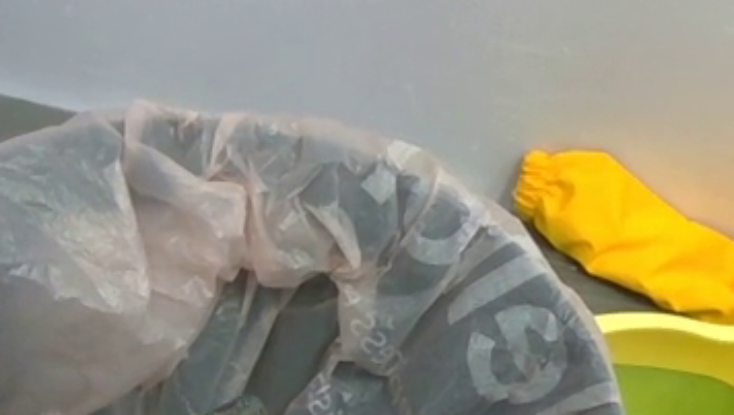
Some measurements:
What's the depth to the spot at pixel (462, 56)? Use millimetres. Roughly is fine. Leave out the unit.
707

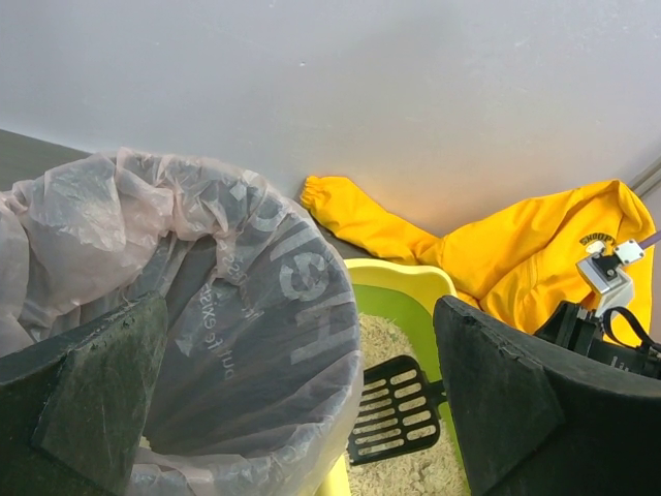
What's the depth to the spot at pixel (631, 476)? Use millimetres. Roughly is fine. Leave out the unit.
63

